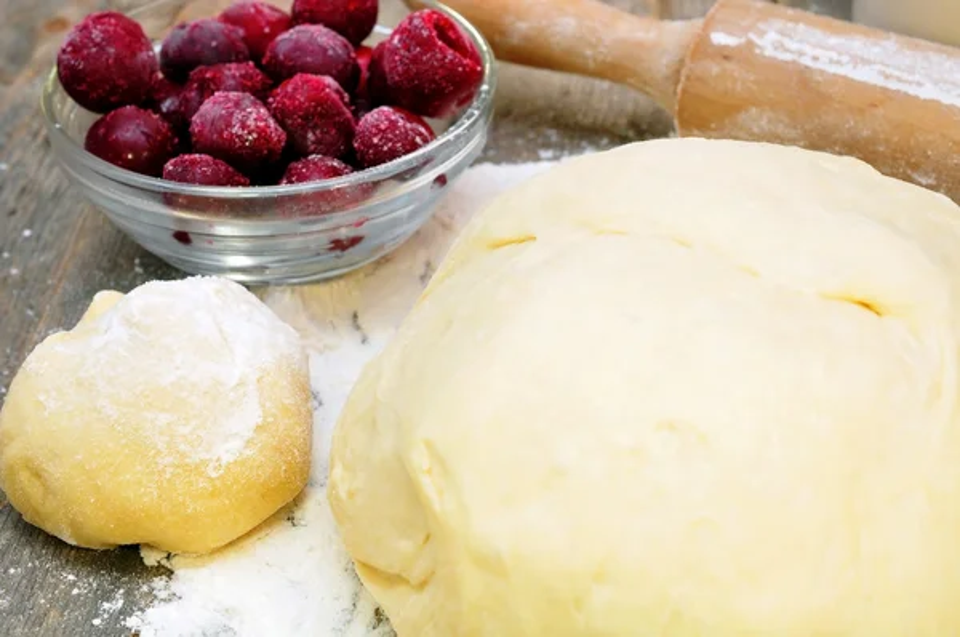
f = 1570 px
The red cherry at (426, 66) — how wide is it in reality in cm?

Around 2.2 centimetres, I'd say.

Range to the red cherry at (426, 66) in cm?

Estimated at 32.3 centimetres.

